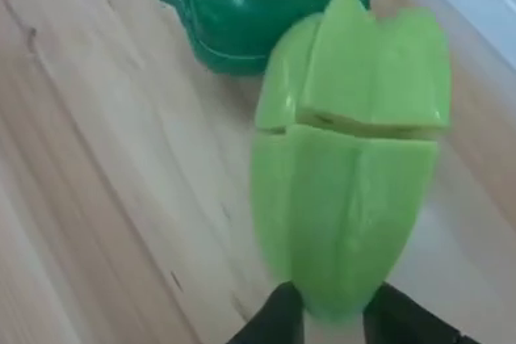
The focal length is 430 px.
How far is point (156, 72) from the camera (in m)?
0.146
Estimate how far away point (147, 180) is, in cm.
14.1
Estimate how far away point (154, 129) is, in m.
0.143
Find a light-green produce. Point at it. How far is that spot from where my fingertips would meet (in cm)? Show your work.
Where the fingertips would meet: pixel (335, 296), depth ≈ 10.9 cm
Light-green produce: pixel (347, 142), depth ≈ 9.1 cm
Ahead = object depth − fingertip depth = 9.1 − 10.9 = -1.8 cm
Right of the fingertips ≈ 0.1 cm
Down from the fingertips ≈ -3.6 cm
Distance = √(ahead² + right² + down²) = √((-1.8)² + 0.1² + (-3.6)²) = 4.0 cm
